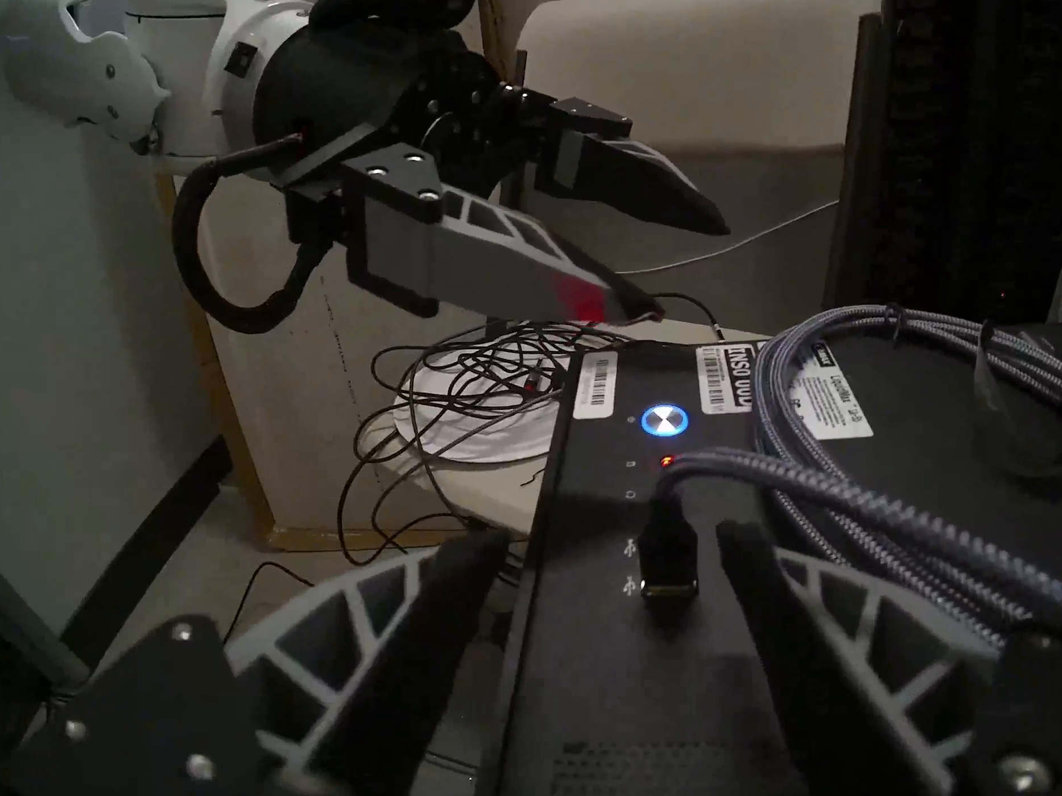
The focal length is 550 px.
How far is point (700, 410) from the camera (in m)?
0.212
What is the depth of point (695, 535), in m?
0.154
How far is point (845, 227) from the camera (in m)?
0.543
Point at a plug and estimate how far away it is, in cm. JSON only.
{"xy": [669, 562], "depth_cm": 15.2}
